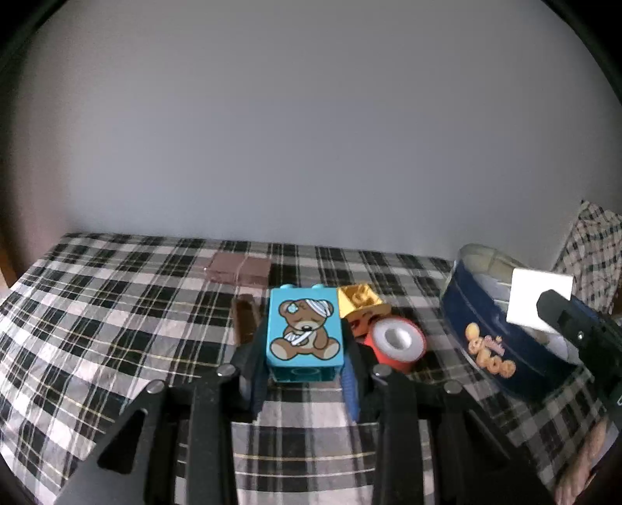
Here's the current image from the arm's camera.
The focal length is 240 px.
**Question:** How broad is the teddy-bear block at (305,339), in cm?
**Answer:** 3.1 centimetres

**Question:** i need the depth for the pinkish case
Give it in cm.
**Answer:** 25.8 centimetres

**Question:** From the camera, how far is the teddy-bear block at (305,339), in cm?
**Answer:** 9.4 centimetres

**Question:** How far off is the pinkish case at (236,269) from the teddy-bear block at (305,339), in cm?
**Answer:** 18.2 centimetres

